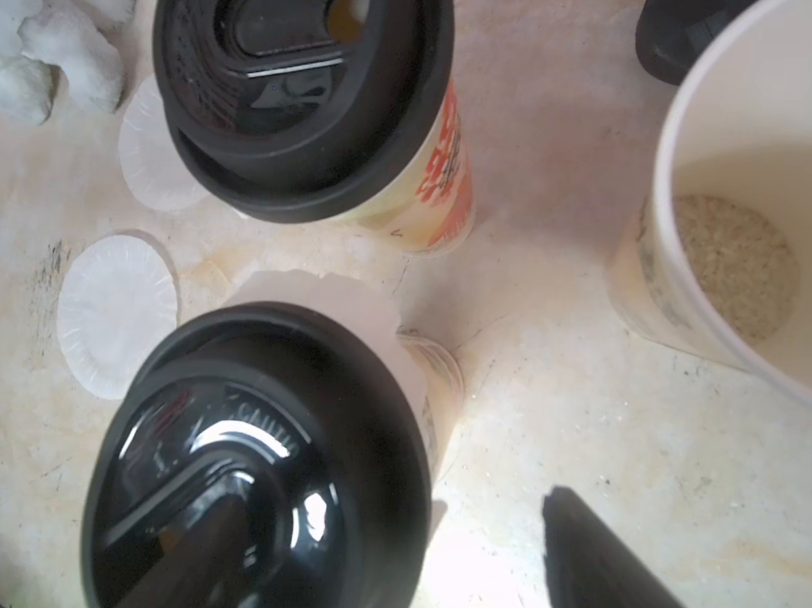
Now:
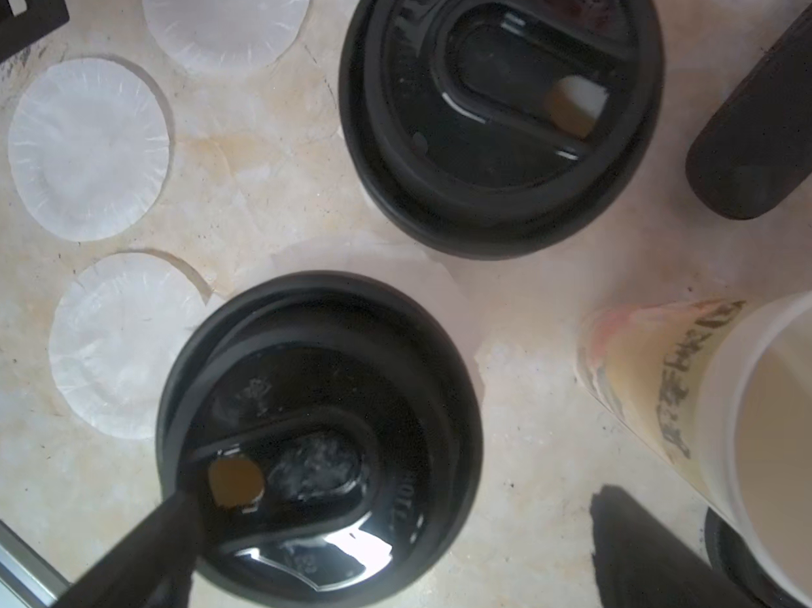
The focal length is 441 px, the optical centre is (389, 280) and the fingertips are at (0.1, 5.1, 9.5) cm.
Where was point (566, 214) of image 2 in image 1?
[395, 123]
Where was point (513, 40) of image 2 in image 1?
out of view
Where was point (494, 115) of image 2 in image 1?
[278, 62]
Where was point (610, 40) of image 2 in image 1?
out of view
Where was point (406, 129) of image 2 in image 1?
[214, 124]
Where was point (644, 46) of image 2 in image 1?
out of view
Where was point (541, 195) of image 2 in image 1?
[336, 107]
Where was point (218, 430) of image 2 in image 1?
[125, 504]
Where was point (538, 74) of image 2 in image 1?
[307, 9]
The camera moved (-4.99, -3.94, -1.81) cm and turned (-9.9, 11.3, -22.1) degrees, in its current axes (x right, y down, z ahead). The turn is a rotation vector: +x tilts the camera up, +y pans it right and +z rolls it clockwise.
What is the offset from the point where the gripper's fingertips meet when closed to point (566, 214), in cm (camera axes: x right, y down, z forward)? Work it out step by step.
Match in image 1: (395, 123)
Lens distortion: small
Corrected for the turn = (395, 123) rotated by (9.9, -11.3, 22.1) degrees = (386, 30)
Disparity in y = 30 - 214 = -184 px
Pixels from centre = 30 - 280 = -250 px
Depth = (focal length * move down - pixels from centre * move ahead) / disparity = (441 * (-3.94) - (-250) * (-1.81)) / (-184) = (-1737.54 - 452.5) / (-184) = -2190.04 / (-184) = 11.9 cm
Right of the camera = (x - centre x) * depth / focal length = (566 - 389) * 11.9 / 441 = 4.8 cm
Down from the camera = (y - centre y) * depth / focal length = (214 - 280) * 11.9 / 441 = -1.8 cm
Offset = (right, down, depth) - fingertips = (4.8, -1.8, 11.9) - (0.1, 5.1, 9.5) = (4.7, -6.9, 2.4) cm
If I closed now, would that point be between the fingertips? no
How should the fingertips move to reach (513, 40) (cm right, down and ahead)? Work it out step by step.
Match in image 1: out of view, so can't triangulate
Depth ≈ 11.4 cm
Right of the camera ≈ 3.2 cm
Down from the camera ≈ -5.8 cm
Offset = (right, down, depth) - fingertips = (3.2, -5.8, 11.4) - (0.1, 5.1, 9.5) = (3.1, -10.9, 1.9) cm
If I closed now, would that point be between the fingertips? no
